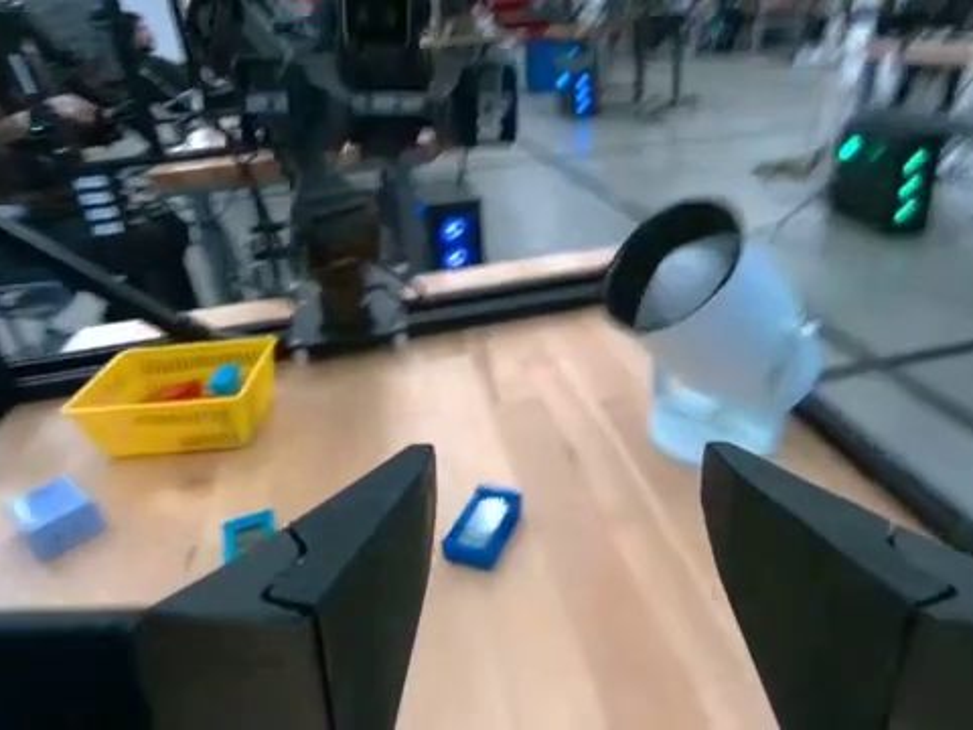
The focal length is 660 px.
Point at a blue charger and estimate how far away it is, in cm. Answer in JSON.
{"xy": [479, 536], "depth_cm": 43.6}
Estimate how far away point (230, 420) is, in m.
0.55
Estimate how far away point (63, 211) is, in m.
1.86
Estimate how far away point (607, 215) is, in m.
3.92
